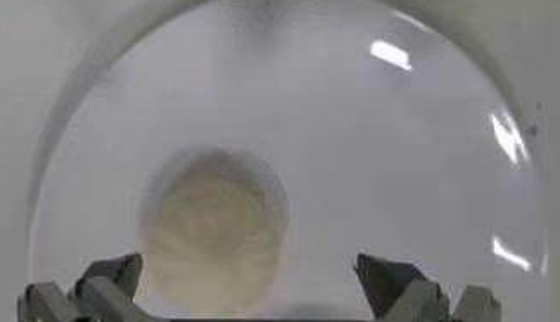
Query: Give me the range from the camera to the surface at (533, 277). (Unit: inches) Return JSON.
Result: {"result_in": 15.3}
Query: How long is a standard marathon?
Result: A standard marathon is about 42.2 kilometres long.
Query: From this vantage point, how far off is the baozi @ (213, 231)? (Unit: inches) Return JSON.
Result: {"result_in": 13.2}
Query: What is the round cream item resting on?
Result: On a white plate.
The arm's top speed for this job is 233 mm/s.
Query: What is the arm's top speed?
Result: The arm's top speed is 233 mm/s.
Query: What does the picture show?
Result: A blurry, round, cream-coloured item sits on a shiny white plate, with dark gripper fingers at the bottom edge.
